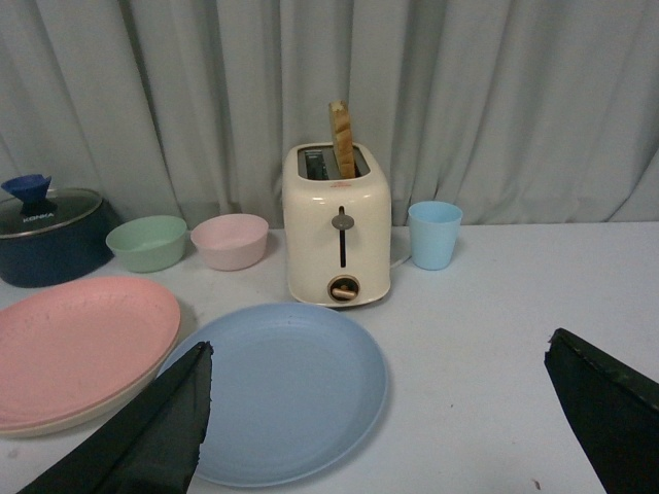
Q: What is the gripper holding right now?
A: The gripper is open and isn't holding anything.
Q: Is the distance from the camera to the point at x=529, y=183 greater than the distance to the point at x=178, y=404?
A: Yes.
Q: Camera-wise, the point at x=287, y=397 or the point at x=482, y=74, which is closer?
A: The point at x=287, y=397.
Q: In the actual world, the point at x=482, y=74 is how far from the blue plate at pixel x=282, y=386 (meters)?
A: 0.484 m.
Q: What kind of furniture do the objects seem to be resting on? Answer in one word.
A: Table
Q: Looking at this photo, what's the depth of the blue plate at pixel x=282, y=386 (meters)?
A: 0.419 m.
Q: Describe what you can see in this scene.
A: A cream toaster with a piece of bread sticking out of it stands on a white surface in front of gray curtains. Around it are a light blue cup, a green bowl, a pink bowl and a dark blue pot with a lid. Closer to the camera are a flat blue plate and a pink plate, with two dark gripper fingers at the edges.
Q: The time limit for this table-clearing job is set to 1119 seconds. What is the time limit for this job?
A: 1119 seconds
